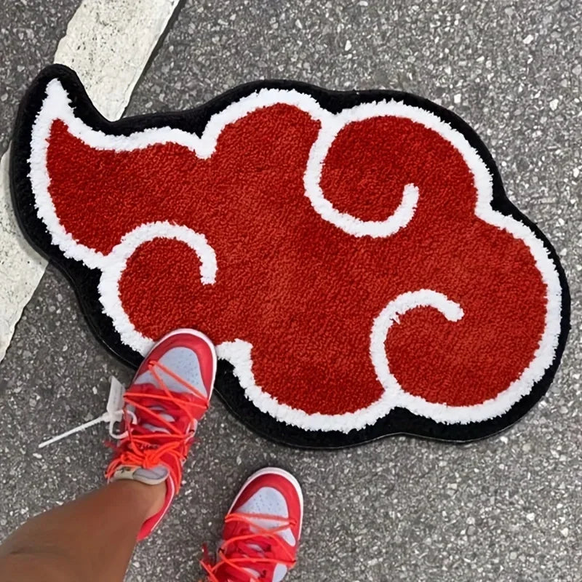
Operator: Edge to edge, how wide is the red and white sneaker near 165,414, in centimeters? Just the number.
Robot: 10.1
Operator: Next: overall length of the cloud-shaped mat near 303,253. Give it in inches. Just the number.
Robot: 30.5
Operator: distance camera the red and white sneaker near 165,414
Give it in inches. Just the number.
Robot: 49.5
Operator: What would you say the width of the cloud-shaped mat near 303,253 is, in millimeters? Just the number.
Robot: 470
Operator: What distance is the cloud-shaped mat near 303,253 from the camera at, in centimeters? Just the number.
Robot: 126.9
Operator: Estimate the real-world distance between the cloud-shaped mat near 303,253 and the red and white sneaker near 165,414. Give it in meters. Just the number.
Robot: 0.282
